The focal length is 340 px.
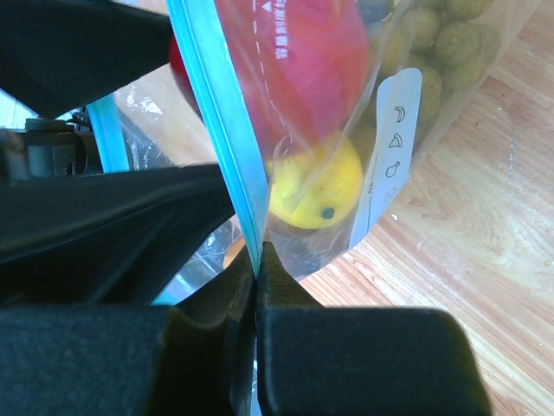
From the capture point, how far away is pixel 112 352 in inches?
1.21

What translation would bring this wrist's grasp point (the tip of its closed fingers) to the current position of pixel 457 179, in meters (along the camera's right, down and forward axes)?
(0.161, -0.041, 0.134)

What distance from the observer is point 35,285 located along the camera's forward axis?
0.089 m

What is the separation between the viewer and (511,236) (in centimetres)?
26.9

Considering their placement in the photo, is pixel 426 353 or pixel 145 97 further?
pixel 145 97

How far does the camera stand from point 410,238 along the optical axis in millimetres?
312

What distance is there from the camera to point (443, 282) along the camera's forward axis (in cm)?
30.3

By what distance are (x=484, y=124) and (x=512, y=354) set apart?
0.195 meters

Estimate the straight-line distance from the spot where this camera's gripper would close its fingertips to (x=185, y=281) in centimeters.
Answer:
36.6

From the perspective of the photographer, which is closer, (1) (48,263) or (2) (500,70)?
(1) (48,263)

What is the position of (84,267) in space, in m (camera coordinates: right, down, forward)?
(-0.055, 0.018, 0.096)

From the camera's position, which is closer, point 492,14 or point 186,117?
point 492,14

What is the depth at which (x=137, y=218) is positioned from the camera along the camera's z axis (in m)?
0.098

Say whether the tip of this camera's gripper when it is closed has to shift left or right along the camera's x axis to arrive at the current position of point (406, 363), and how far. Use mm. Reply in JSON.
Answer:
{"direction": "right", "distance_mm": 18}

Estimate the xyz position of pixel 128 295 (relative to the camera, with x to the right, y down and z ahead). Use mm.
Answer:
(-48, 30, 111)

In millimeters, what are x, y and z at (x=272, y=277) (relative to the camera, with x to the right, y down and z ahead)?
(-1, 21, 100)

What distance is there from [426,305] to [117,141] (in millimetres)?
294

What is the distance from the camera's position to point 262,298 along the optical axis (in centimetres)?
8.5

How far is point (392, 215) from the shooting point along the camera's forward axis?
0.316 metres

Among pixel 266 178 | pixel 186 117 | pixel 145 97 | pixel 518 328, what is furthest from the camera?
pixel 145 97

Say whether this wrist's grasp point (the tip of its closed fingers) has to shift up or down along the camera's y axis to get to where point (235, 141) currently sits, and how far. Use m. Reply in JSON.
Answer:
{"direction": "up", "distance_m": 0.039}

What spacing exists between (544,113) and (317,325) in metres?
0.298

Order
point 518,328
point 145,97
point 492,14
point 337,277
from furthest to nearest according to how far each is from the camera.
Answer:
point 145,97
point 337,277
point 518,328
point 492,14

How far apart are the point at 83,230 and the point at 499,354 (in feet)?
1.123

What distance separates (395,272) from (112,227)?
0.287 metres

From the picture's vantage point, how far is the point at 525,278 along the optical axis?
0.884 ft

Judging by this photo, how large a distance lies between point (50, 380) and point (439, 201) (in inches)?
12.24
